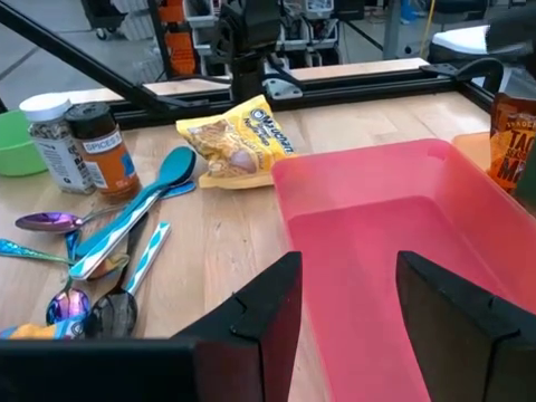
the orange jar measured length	10.9 centimeters
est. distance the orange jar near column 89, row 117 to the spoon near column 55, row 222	11.2 centimeters
